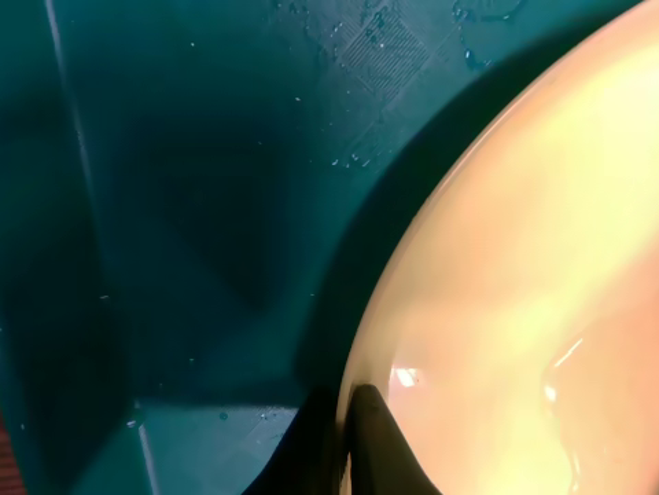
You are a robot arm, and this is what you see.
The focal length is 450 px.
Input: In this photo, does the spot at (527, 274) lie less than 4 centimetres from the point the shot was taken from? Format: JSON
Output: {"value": false}
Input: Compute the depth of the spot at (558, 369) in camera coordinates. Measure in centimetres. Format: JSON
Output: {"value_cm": 10.1}
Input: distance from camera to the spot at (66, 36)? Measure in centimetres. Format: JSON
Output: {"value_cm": 7.5}
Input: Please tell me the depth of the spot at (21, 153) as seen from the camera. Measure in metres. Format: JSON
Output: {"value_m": 0.073}
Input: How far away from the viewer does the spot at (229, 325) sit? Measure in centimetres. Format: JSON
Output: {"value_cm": 9.3}
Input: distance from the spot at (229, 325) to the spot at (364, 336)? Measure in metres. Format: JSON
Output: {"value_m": 0.028}
